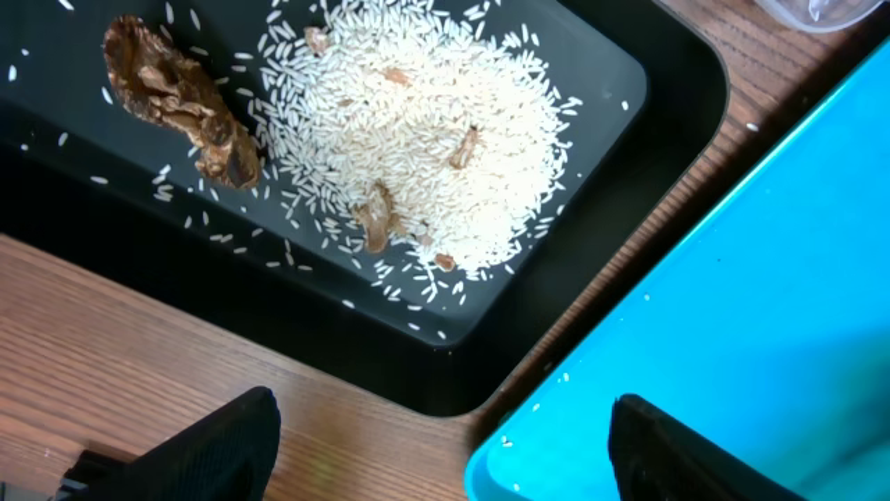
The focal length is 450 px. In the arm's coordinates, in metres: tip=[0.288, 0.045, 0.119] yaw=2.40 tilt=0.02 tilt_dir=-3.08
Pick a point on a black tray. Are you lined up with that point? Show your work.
Black tray: pixel (100, 224)
Spot straight below the gripper: (441, 212)
Gap right in the picture ~ -0.145 m
Gap up in the picture ~ -0.001 m
Picture right, in the arm's axes = (cos(yaw), sin(yaw)) = (cos(2.40), sin(2.40)) = (-0.737, 0.675)
Picture up, in the arm's axes = (-sin(yaw), cos(yaw)) = (-0.675, -0.737)
Move = gap right * picture right + gap up * picture up = -0.145 * (-0.737, 0.675) + (-0.001) * (-0.675, -0.737) = (0.108, -0.097) m
New position = tip + move = (0.288, 0.045) + (0.108, -0.097) = (0.396, -0.052) m
Length of the move = sqrt(0.108**2 + (-0.097)**2) = 0.145 m
Lined up (within 0.02 m)? 0.145 >= 0.02, so no
